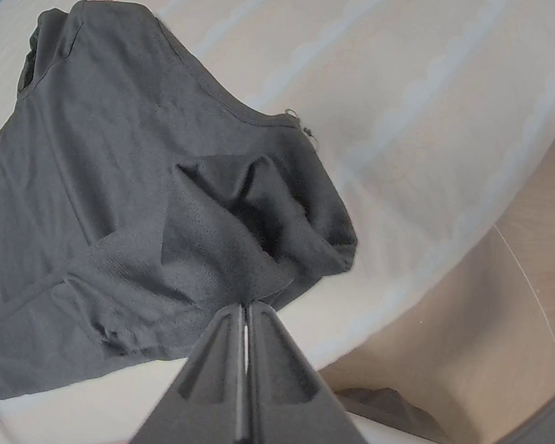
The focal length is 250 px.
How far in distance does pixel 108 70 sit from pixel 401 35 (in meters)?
0.246

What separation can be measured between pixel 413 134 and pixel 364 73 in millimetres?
50

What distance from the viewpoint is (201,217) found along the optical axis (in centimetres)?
11.0

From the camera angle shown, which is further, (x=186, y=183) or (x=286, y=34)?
(x=286, y=34)

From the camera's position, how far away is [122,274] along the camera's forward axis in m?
0.138

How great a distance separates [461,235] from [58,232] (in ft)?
0.996

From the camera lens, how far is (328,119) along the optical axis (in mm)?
145

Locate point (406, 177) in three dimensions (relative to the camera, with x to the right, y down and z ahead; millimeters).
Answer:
(76, -23, 137)

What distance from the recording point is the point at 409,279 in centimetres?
14.2

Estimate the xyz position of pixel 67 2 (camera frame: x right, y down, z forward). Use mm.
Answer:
(-329, -342, 209)

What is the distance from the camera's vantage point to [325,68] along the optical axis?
14.6cm

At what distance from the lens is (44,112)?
0.175m

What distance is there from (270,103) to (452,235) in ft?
0.463

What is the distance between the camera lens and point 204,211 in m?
0.110

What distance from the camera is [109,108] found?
16.7 cm

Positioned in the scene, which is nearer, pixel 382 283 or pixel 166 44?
pixel 382 283

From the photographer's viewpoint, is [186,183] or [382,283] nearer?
[186,183]

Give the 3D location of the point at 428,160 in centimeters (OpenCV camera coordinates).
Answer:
(9.0, -3.3, 13.5)

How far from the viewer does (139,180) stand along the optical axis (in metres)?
0.159

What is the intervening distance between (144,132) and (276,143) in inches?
4.05

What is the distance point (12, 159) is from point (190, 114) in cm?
25.8

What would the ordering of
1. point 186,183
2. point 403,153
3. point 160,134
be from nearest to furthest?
point 186,183, point 403,153, point 160,134

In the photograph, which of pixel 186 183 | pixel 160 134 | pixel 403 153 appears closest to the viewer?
pixel 186 183
